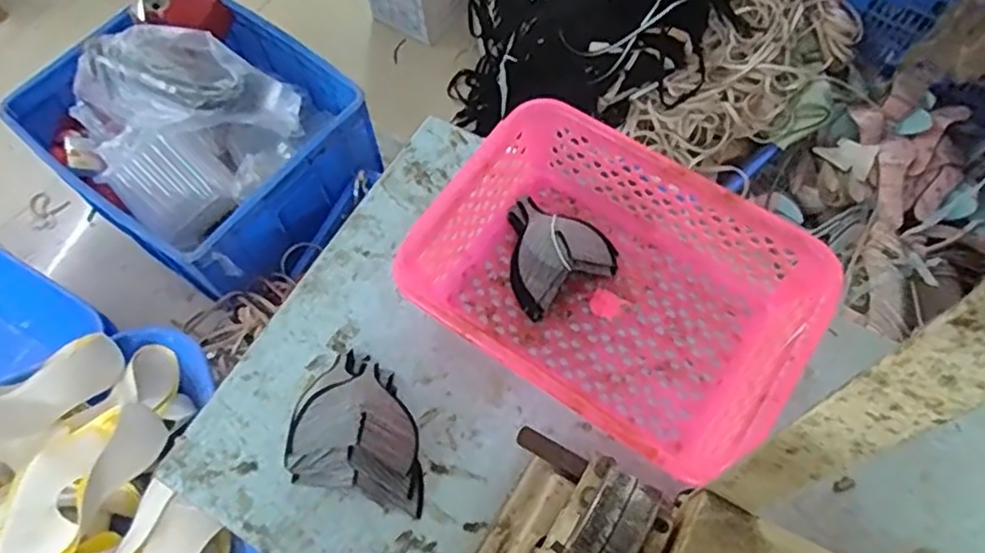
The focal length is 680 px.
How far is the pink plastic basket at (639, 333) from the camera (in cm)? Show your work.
Edge pixels: (452, 177), (790, 397)
True size ≈ 39.9 cm
Size in pixels = √((790 - 452)² + (397 - 177)²) = 403 px
Distance from the camera = focal length × true size / size in pixels = 680 × 39.9 / 403 = 67.3 cm
